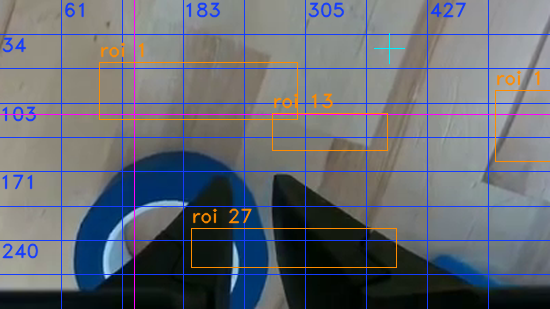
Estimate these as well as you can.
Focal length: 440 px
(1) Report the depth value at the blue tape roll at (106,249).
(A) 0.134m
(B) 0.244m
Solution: (A)
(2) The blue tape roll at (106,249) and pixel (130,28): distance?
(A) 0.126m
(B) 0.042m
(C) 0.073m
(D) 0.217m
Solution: (C)
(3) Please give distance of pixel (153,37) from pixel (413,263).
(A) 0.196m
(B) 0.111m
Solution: (B)
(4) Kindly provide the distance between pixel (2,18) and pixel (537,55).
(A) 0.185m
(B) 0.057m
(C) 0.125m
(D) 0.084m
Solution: (A)
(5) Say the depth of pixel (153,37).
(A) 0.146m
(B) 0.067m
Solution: (A)
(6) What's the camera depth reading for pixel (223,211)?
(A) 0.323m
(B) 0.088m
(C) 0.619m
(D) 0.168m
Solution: (B)
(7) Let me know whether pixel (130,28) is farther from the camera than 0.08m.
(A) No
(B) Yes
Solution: (B)
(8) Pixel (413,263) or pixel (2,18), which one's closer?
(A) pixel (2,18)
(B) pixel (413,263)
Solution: (B)
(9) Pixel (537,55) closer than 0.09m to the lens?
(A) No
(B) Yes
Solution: (A)
